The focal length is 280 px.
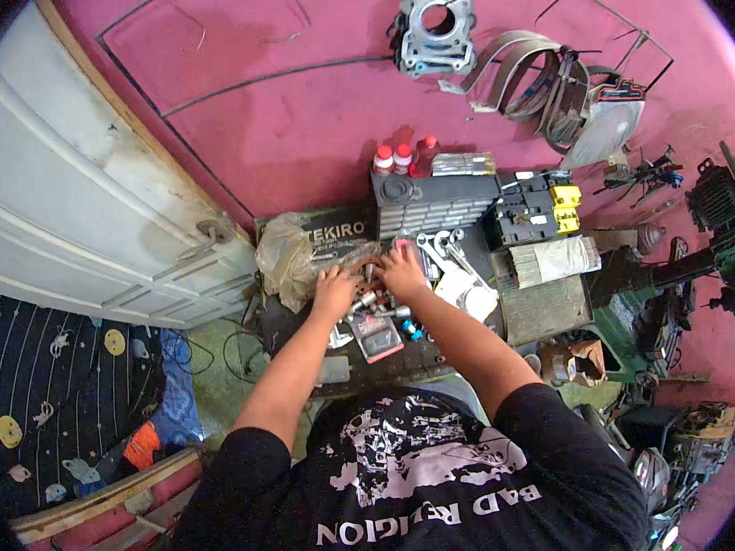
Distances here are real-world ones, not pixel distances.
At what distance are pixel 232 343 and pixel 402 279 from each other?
124.3 centimetres

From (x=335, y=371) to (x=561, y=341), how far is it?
1.413 meters

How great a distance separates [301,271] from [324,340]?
23.6 centimetres

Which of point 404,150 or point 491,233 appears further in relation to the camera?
point 491,233

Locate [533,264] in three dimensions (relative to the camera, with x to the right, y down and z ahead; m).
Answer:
(0.465, -0.032, 0.696)

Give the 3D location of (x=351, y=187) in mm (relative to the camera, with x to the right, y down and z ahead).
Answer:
(-44, -243, 754)

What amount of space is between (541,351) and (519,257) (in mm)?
1094

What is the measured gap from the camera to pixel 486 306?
709mm

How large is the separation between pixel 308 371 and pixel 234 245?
1.611 feet

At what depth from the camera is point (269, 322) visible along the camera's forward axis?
2.358ft

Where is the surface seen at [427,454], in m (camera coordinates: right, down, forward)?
(0.069, 0.204, 0.272)

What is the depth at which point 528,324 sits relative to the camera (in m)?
0.725

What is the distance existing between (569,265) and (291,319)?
0.817m

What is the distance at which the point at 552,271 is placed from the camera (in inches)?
27.15

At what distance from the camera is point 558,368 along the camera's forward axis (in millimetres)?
1141

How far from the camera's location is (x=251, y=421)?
32.6cm

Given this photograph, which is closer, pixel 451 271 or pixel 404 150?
pixel 404 150

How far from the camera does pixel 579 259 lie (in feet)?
2.261

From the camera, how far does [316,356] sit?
0.496 m

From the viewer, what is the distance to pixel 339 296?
617 millimetres
